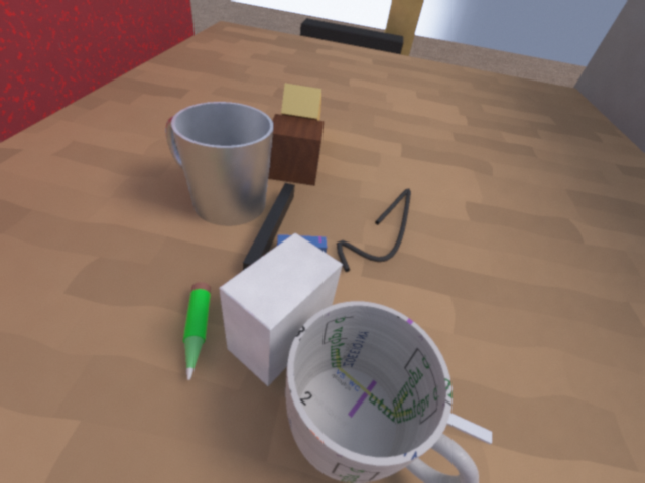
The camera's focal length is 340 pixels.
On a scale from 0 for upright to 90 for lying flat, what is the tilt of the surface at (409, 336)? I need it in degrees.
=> 1°
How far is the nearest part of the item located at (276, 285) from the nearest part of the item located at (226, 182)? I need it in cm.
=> 10.6 cm
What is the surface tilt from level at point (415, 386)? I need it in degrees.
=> 85°
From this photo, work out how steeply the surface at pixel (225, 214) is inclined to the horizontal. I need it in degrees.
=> 86°
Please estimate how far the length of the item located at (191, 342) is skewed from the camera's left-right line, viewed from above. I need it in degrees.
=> 82°
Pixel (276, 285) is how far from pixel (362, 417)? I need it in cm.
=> 12.0 cm
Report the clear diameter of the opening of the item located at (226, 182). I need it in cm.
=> 9.2 cm
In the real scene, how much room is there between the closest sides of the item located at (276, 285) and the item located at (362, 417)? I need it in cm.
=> 1.2 cm
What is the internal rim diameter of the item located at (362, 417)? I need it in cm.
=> 9.0 cm
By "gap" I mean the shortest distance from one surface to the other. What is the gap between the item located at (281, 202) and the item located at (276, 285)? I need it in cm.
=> 3.8 cm
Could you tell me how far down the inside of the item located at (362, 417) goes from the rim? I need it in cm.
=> 7.8 cm
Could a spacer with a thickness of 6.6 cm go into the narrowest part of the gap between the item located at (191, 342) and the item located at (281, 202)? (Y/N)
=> N
